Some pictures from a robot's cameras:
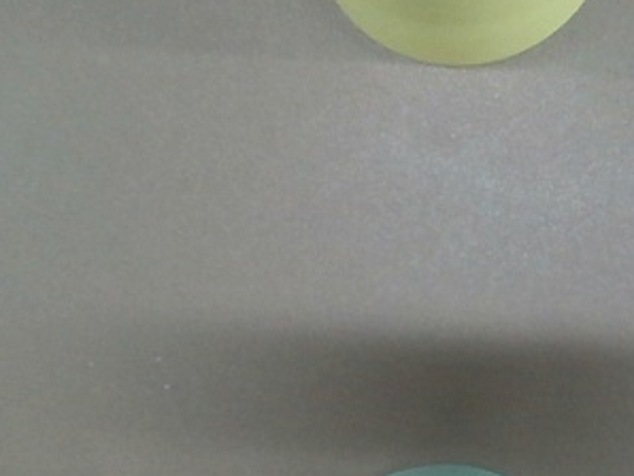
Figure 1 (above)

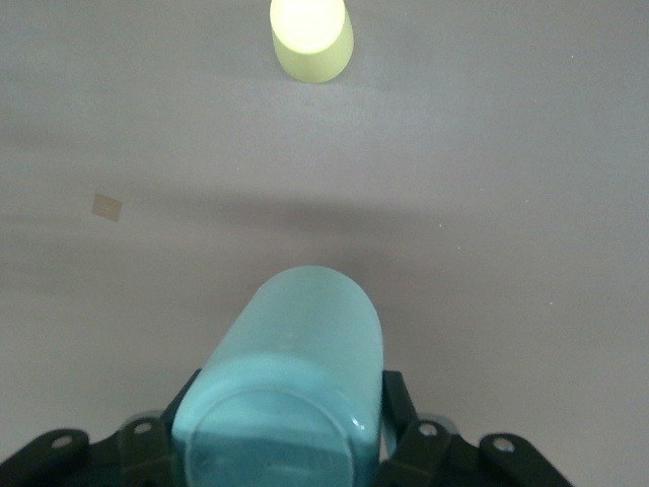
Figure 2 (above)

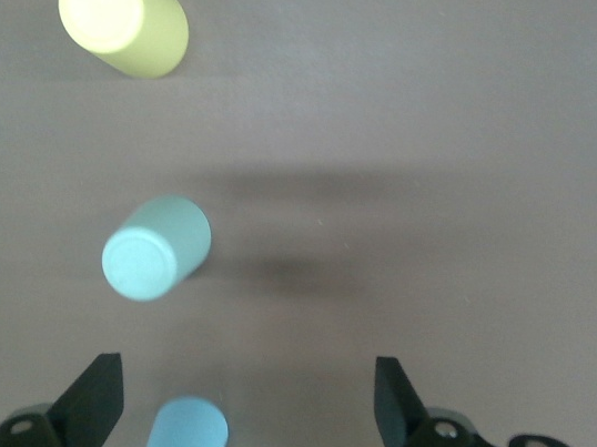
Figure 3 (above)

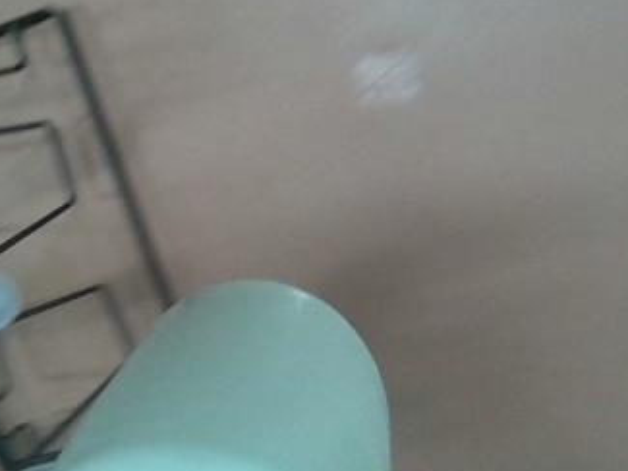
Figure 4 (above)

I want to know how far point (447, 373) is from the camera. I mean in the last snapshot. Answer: Close to 15.3 in.
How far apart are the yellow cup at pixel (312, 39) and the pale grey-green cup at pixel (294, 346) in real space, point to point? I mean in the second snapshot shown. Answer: Straight line: 10.2 in.
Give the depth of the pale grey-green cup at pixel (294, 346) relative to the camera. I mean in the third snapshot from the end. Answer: Close to 4.5 in.
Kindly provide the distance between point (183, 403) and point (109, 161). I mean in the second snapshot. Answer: Roughly 14.6 in in a straight line.
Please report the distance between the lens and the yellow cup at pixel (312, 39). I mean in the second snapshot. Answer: It's roughly 11.6 in from the lens.
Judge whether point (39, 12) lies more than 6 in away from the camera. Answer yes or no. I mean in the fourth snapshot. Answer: yes
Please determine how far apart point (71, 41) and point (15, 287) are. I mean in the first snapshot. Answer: They're about 2.7 in apart.
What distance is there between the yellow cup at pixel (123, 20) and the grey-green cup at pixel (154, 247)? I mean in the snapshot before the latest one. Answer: Roughly 6.0 in in a straight line.
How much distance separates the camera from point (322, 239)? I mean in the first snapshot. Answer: Depth: 8.4 in.
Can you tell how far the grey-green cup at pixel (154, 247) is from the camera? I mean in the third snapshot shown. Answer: Around 11.6 in.
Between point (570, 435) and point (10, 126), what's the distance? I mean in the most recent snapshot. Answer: roughly 13.0 in
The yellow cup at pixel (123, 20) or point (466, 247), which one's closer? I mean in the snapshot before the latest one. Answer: Closer: the yellow cup at pixel (123, 20)
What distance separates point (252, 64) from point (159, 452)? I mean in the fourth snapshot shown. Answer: That's roughly 11.3 in.
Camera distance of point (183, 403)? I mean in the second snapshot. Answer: About 4.4 in from the camera.
